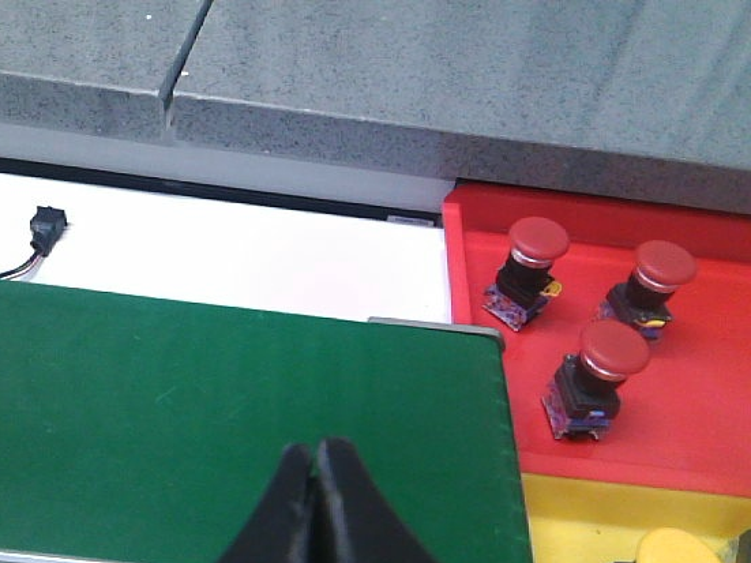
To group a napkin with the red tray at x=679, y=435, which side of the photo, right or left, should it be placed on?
right

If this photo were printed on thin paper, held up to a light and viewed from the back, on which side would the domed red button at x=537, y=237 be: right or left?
left

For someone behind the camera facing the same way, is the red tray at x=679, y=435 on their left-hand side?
no

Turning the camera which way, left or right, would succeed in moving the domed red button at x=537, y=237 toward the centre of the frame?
right

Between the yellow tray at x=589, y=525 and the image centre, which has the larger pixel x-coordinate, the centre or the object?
the object

